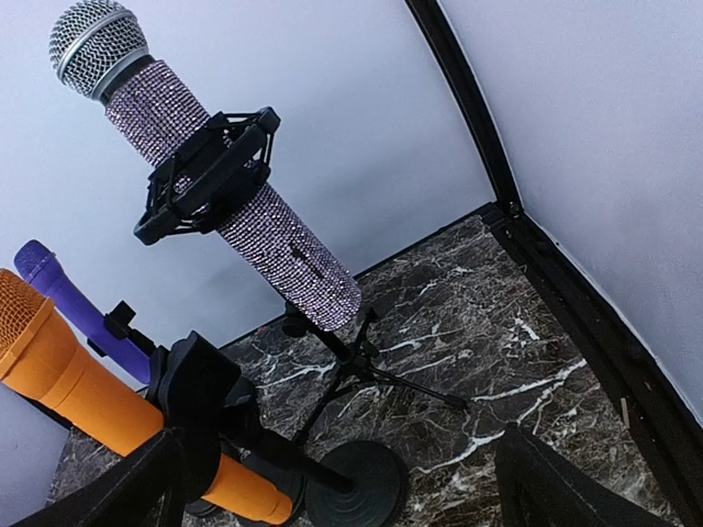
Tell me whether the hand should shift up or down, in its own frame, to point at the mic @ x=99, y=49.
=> up
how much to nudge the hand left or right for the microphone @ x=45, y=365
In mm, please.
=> left by 126
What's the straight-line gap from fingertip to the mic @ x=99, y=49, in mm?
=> 190
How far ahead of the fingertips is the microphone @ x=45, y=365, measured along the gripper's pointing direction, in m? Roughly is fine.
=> 0.03
